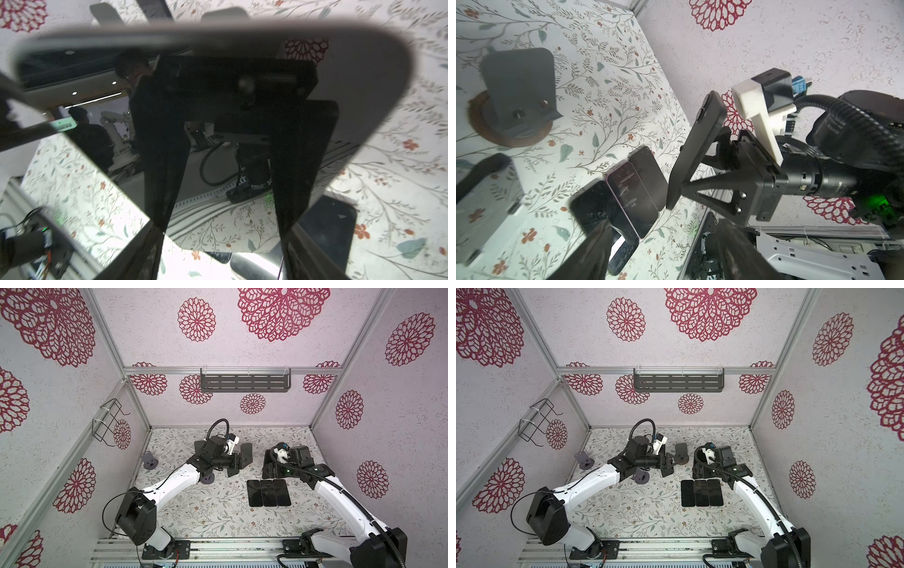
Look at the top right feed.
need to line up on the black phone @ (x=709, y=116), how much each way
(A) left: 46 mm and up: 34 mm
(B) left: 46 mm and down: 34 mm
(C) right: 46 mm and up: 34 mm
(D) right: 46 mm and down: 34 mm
(C)
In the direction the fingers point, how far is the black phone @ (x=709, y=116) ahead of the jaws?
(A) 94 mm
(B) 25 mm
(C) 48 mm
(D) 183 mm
(A)
